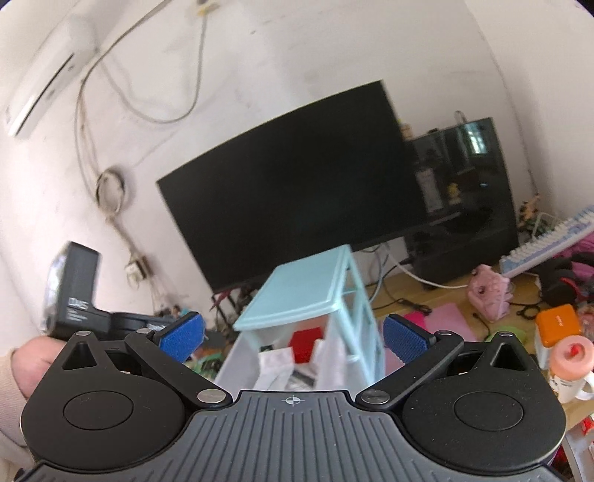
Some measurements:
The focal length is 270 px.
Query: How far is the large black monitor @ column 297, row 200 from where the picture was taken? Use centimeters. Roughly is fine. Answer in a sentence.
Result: I'd estimate 61 cm.
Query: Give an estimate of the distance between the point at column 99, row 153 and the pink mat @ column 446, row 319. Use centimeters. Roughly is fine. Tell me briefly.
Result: Around 144 cm.
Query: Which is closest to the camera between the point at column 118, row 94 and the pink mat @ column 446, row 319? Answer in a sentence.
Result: The pink mat @ column 446, row 319 is nearer the lens.
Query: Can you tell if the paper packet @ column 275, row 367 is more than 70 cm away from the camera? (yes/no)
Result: No
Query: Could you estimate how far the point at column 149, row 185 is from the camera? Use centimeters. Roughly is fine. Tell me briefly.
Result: About 99 cm.
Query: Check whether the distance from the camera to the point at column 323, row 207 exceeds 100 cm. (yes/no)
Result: No
